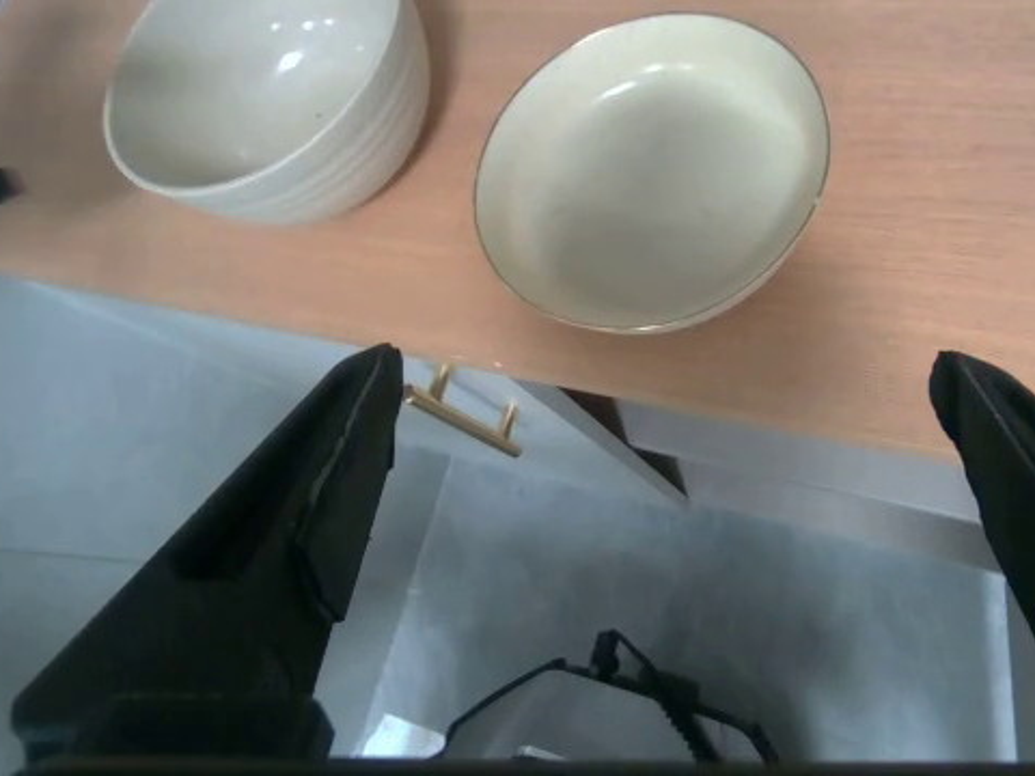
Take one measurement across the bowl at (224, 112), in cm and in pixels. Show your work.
Physical size: about 14.7 cm
Edges: (104, 112), (423, 112)
Apparent size = 423 - 104 = 319 px
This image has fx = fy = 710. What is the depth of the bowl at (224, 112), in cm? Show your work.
Depth = focal length * physical size / apparent size = 710 * 14.7 / 319 = 32.7 cm
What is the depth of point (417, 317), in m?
0.32
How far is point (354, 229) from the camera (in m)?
0.35
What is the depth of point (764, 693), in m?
0.94
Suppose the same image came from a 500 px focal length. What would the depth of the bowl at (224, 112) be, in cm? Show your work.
Depth = focal length * physical size / apparent size = 500 * 14.7 / 319 = 23.0 cm
